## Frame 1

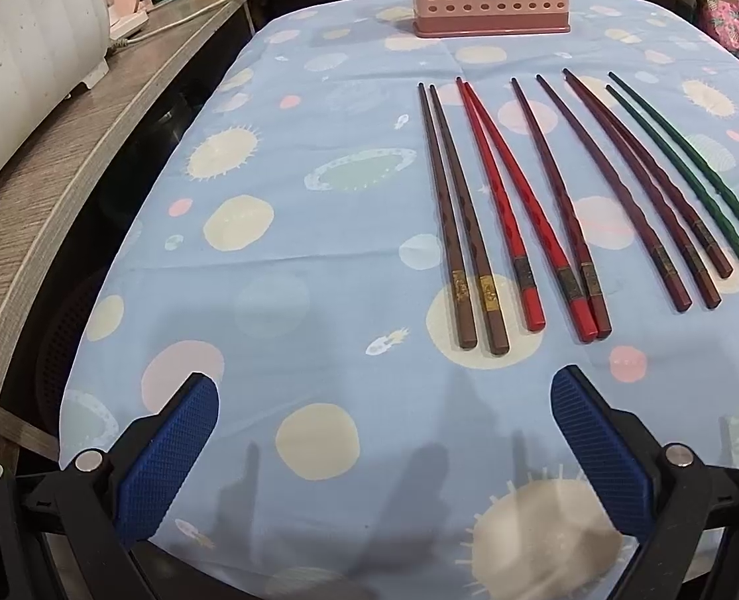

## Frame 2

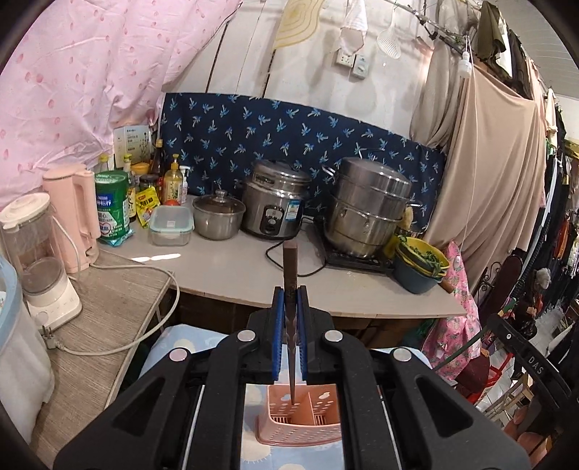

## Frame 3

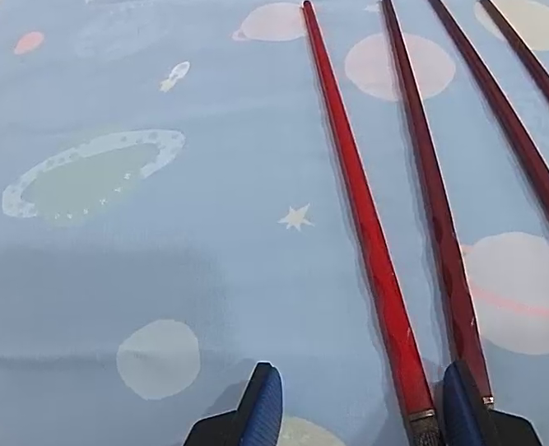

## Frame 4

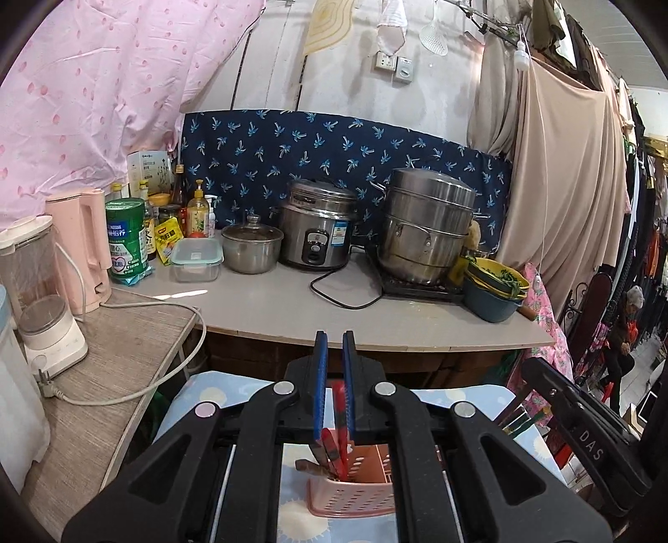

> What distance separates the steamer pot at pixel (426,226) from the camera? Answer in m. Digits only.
0.662
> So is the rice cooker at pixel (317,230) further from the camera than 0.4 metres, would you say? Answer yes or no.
yes
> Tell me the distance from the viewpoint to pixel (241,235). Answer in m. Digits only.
0.683
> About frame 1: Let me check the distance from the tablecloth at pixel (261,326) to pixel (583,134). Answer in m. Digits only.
0.245
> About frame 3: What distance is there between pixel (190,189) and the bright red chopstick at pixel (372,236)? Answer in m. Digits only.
0.064
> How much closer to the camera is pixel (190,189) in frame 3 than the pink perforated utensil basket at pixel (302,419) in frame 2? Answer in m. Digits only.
0.084
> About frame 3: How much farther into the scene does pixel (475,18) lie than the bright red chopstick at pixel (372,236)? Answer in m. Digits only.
0.074
